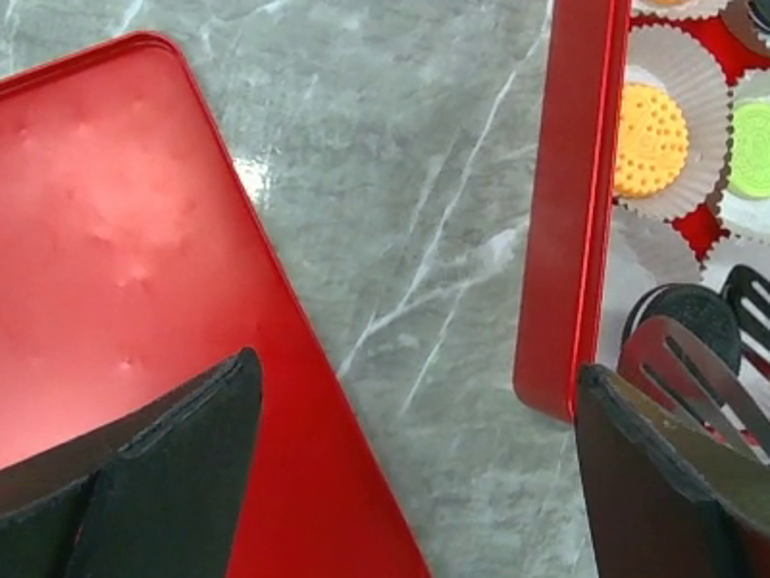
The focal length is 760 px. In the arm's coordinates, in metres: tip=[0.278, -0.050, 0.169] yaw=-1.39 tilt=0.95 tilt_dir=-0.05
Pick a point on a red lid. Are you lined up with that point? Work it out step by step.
Red lid: pixel (52, 247)
Where the gripper would land if lowered vertically: (315, 342)
Gap right in the image ≈ -0.095 m
Gap up in the image ≈ 0.035 m
Image right, in the arm's axes = (cos(yaw), sin(yaw)) = (cos(-1.39), sin(-1.39)) = (0.180, -0.984)
Image up, in the arm's axes = (-sin(yaw), cos(yaw)) = (0.984, 0.180)
Move = gap right × image right + gap up × image up = -0.095 × (0.180, -0.984) + 0.035 × (0.984, 0.180) = (0.017, 0.100) m
New position = tip + move = (0.278, -0.050) + (0.017, 0.100) = (0.295, 0.050) m
Length of the move = √(0.017² + 0.100²) = 0.101 m
Lined up (within 0.02 m)? 0.101 ≥ 0.02, so no
